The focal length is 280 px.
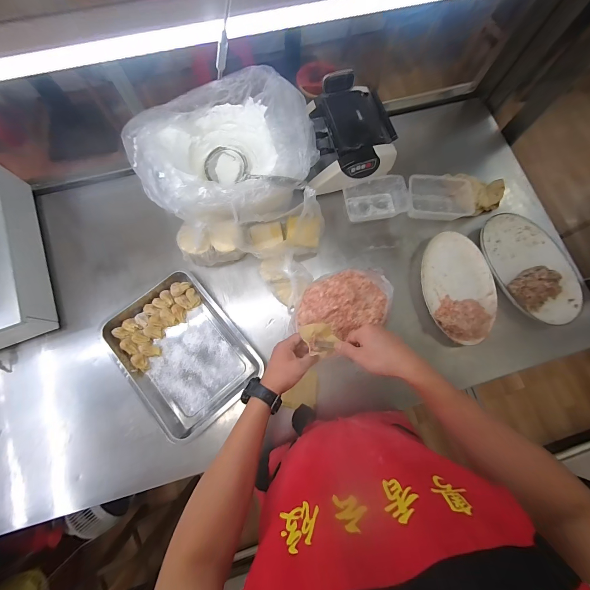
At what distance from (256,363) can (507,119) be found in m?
1.000

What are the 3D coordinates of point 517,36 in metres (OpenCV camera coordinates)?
(0.553, -0.643, 0.687)

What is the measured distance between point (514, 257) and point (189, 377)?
0.900 metres

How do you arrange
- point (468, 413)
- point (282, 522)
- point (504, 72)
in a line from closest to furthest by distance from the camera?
point (282, 522), point (468, 413), point (504, 72)

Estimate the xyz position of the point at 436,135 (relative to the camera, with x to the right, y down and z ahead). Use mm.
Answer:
(536, -606, 1053)

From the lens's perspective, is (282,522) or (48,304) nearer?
(282,522)

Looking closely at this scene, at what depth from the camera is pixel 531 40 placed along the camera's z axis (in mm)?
679

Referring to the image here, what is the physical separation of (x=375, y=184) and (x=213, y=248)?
458 millimetres

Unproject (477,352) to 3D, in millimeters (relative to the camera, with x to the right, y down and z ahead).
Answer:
(454, 143, 688)

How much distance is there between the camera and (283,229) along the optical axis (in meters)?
0.750

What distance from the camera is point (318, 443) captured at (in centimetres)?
39.7

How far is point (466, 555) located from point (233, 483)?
10.85 inches

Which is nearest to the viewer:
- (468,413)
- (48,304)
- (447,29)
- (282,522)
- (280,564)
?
(280,564)

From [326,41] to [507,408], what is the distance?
2.204 m

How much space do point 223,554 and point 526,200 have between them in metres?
1.066

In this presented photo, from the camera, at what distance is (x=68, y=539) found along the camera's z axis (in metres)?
0.958

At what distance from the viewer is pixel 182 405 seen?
2.099 ft

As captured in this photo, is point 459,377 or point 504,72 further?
point 504,72

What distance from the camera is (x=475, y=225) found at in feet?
2.498

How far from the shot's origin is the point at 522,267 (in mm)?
729

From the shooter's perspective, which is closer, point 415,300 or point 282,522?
point 282,522

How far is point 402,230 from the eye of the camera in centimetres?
74.9

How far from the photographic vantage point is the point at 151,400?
24.41 inches
